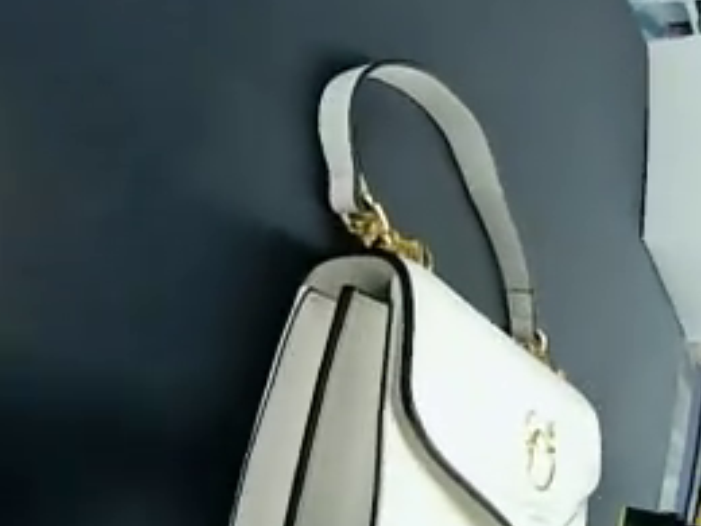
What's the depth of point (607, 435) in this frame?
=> 0.471 m.
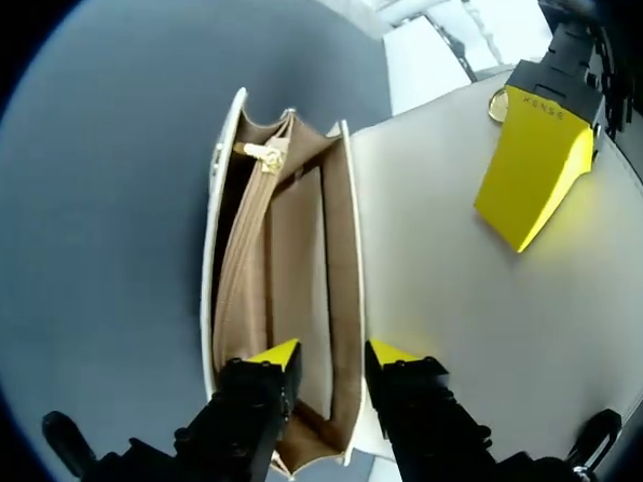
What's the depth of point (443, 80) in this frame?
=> 0.287 m.
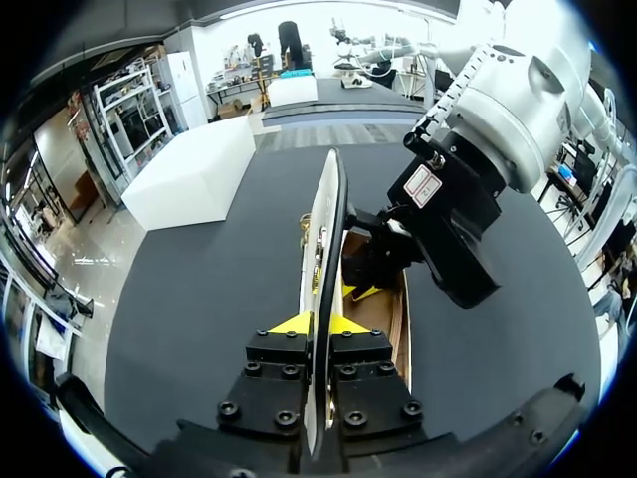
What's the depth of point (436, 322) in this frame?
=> 0.281 m.
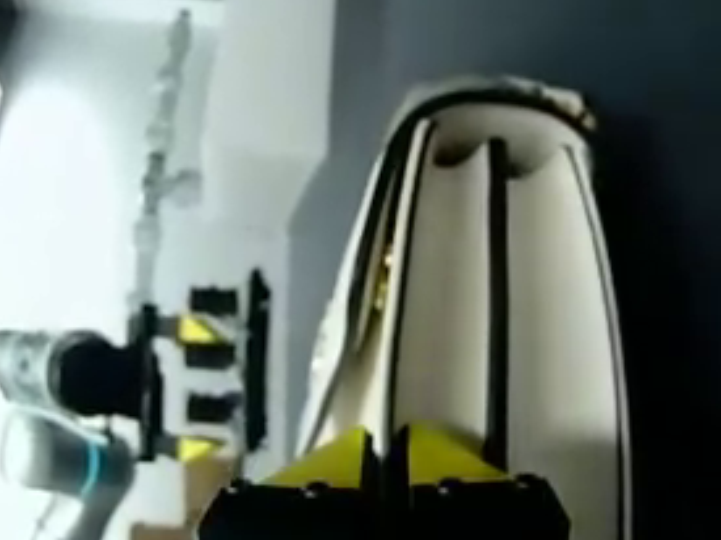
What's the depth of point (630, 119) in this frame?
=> 0.143 m.
